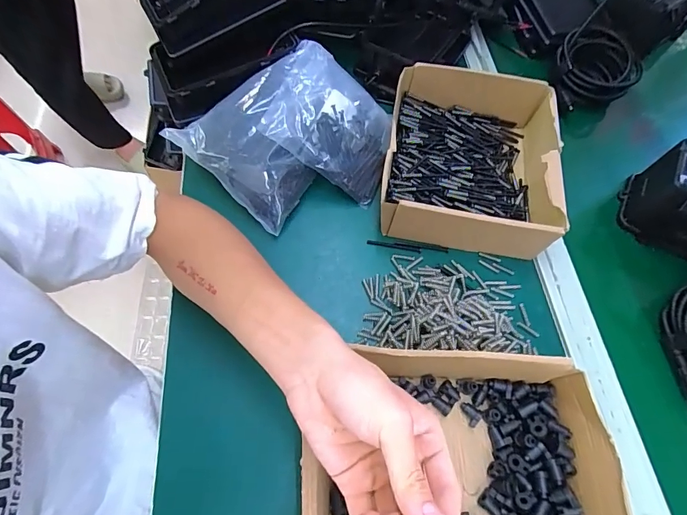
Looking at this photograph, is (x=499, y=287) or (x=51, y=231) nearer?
(x=51, y=231)

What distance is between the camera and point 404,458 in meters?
0.206

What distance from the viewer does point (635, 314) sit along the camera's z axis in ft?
1.577

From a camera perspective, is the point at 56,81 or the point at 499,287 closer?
the point at 499,287

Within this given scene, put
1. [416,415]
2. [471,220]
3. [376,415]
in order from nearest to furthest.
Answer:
1. [376,415]
2. [416,415]
3. [471,220]

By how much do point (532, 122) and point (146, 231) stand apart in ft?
1.579

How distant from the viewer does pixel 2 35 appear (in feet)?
3.063

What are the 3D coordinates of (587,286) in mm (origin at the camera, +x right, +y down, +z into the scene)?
(336, 39, 541)

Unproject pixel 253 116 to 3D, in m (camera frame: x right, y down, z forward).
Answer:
(-0.100, -0.157, 0.437)

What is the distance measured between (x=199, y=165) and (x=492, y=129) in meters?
0.370

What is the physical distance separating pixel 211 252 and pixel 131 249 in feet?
0.234

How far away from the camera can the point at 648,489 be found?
359mm

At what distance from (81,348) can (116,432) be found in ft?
0.430

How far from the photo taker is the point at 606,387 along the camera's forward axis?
39.0 cm

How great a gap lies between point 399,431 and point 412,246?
0.859 feet

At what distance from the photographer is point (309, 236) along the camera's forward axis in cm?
44.7

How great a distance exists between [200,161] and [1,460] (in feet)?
1.034

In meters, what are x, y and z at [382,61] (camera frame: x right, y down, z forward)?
(0.050, -0.247, 0.497)

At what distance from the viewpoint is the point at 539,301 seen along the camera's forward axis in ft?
1.388

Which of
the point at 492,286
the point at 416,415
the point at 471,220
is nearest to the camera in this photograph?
the point at 416,415

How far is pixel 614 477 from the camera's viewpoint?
1.013 ft

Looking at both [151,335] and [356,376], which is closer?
[356,376]

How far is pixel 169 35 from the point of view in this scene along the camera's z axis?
468 millimetres
